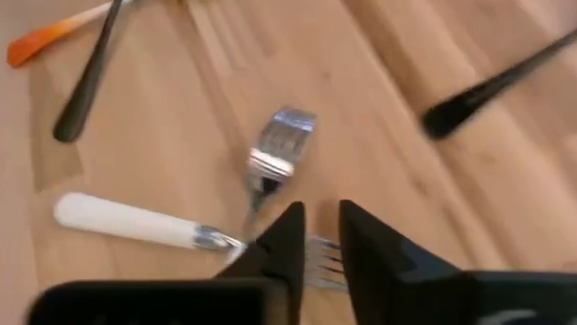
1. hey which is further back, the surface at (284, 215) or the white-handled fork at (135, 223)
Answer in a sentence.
Between the surface at (284, 215) and the white-handled fork at (135, 223), the object deeper in the scene is the white-handled fork at (135, 223).
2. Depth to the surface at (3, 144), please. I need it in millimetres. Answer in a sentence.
Looking through the camera, the surface at (3, 144) is about 199 mm away.
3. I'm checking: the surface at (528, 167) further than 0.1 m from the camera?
yep
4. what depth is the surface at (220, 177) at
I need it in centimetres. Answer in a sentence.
The surface at (220, 177) sits 17.3 cm from the camera.
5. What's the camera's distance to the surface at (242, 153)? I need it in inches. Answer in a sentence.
Seen from the camera, the surface at (242, 153) lies at a depth of 6.9 in.
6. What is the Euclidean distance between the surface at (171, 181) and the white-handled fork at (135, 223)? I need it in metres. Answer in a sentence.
The direct distance between the surface at (171, 181) and the white-handled fork at (135, 223) works out to 0.029 m.
